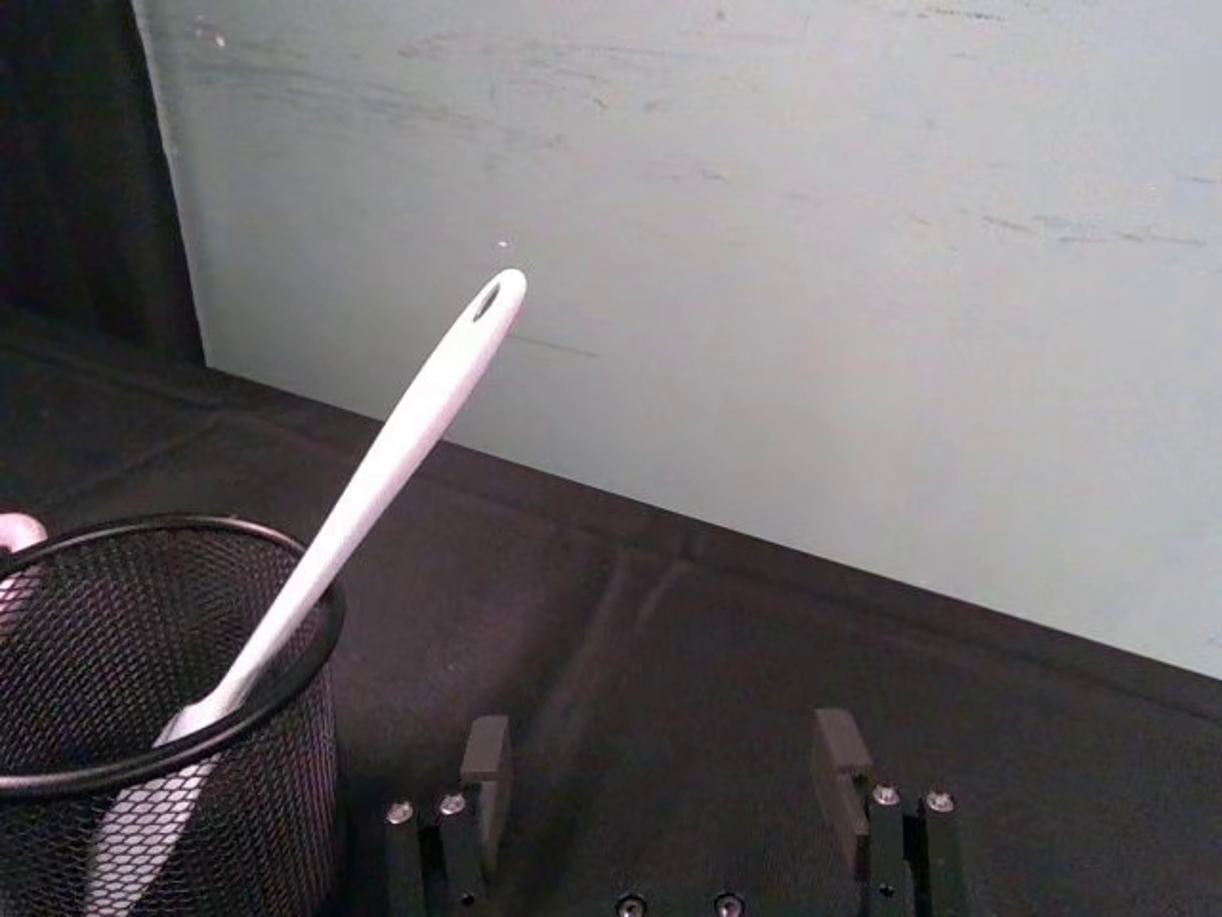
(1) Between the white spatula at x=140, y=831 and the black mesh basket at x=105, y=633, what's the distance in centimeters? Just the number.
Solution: 6.8
